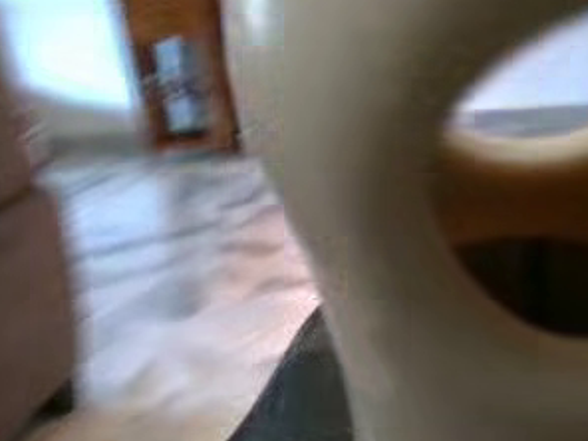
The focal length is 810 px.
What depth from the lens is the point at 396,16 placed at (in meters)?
0.049

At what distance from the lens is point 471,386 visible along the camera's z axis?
58mm

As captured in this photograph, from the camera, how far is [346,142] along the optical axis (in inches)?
2.09

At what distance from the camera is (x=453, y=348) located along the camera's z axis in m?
0.058

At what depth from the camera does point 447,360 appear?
59 mm

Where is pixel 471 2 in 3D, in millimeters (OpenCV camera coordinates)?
(11, -13, 49)

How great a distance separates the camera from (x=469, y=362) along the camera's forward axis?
0.058m

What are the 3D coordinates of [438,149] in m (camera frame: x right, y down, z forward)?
(0.010, -0.005, 0.053)

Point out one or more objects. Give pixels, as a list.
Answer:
- broom (571,187)

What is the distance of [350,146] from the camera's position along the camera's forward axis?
0.053 m

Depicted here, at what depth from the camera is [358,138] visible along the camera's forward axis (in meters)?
0.053
